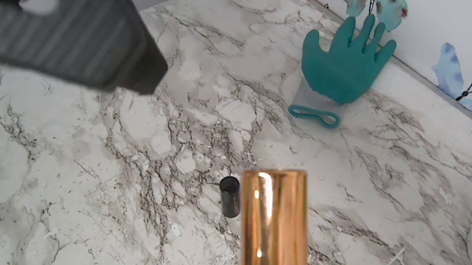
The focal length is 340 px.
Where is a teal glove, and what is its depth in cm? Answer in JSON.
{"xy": [340, 71], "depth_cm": 47.6}
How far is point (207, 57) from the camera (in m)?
0.495
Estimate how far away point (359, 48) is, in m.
0.502
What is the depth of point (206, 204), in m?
0.365
